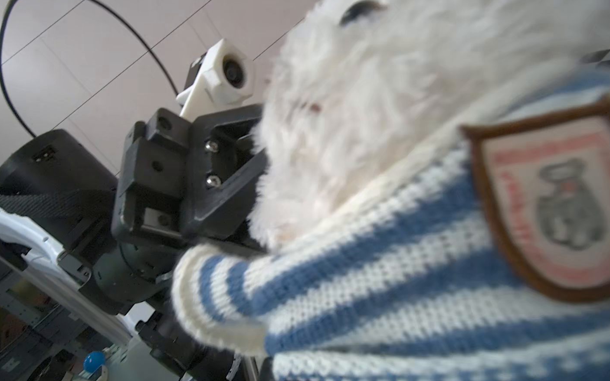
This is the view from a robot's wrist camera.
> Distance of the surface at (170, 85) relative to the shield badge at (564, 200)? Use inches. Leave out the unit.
26.0
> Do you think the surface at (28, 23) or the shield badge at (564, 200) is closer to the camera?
shield badge at (564, 200)
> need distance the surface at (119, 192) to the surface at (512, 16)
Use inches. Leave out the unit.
6.1
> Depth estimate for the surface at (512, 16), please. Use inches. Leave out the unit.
2.5
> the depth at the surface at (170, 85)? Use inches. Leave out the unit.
23.3
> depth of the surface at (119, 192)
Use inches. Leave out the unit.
5.4
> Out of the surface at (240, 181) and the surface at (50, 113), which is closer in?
surface at (240, 181)
